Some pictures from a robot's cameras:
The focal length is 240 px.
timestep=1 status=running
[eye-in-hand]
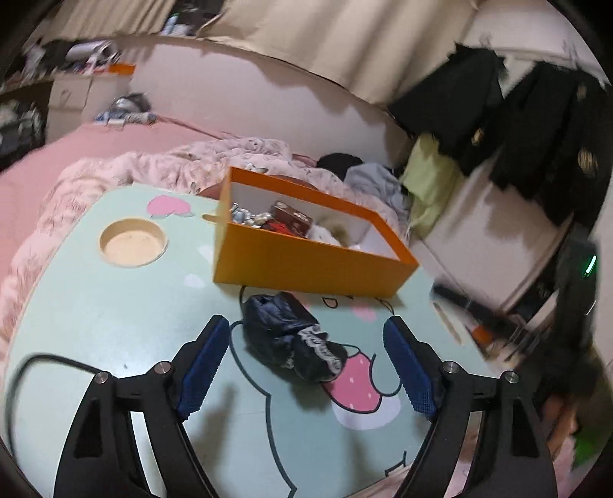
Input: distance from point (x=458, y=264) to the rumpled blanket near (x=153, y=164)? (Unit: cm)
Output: 116.4
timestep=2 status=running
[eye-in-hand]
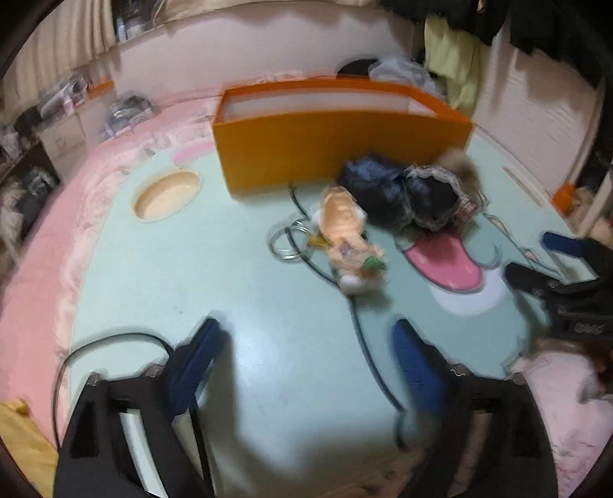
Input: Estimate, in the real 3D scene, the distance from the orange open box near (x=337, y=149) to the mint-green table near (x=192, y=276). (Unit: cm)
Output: 15.3
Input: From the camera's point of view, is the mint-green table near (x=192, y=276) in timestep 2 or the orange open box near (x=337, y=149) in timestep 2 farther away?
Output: orange open box
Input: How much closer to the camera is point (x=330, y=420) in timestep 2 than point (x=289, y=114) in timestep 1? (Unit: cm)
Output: 109.4
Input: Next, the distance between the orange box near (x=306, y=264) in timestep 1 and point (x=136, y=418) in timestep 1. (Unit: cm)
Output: 19.4
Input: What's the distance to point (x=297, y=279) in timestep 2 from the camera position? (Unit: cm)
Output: 15.6
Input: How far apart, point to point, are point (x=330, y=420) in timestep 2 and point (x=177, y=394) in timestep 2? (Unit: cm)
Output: 7.9
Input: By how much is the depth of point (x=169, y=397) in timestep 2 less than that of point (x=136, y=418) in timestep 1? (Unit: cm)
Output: 3.0
